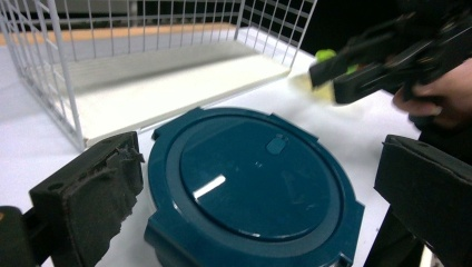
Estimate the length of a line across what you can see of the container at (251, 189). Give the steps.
True size ≈ 13.7 cm
Opposite edges: (150, 187), (351, 187)
Apparent size = 351 - 150 = 201 px
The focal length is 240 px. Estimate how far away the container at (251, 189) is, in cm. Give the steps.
Depth = focal length · true size / apparent size = 240 · 13.7 / 201 = 16.4 cm
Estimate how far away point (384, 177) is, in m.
0.084
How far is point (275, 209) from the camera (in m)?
0.145
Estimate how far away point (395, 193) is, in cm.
8.0
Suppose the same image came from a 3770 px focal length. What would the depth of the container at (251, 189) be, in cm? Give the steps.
Depth = focal length · true size / apparent size = 3770 · 13.7 / 201 = 257.0 cm
